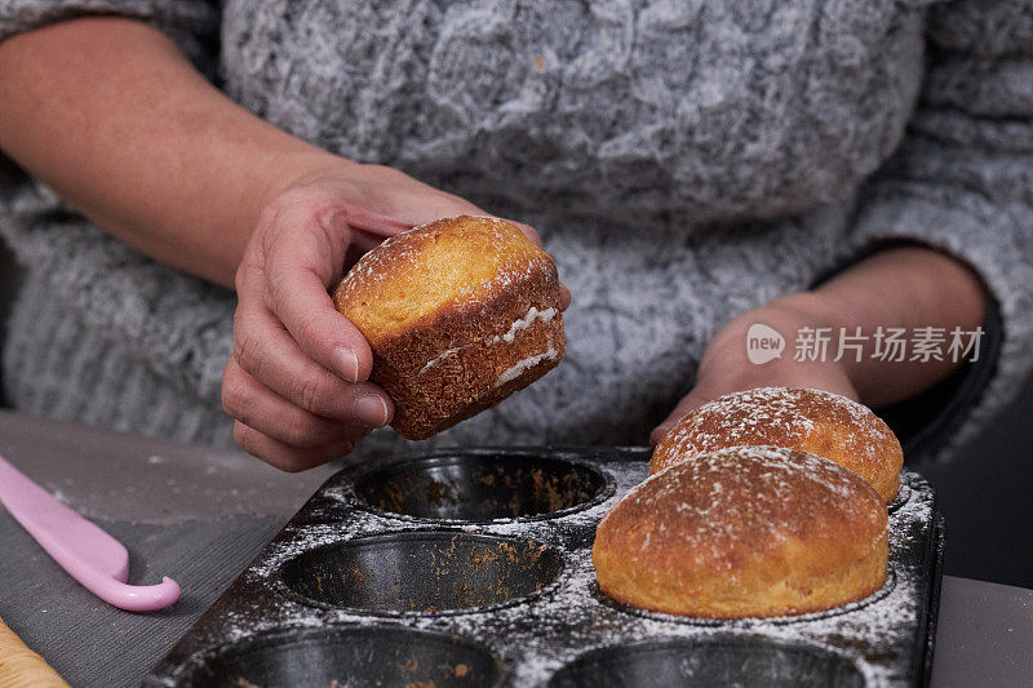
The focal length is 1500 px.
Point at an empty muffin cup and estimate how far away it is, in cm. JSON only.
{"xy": [345, 660], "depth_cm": 36.1}
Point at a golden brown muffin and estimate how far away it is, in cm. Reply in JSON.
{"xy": [744, 537], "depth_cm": 36.4}
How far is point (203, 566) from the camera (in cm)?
45.3
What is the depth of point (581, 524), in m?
0.424
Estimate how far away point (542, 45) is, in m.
0.536
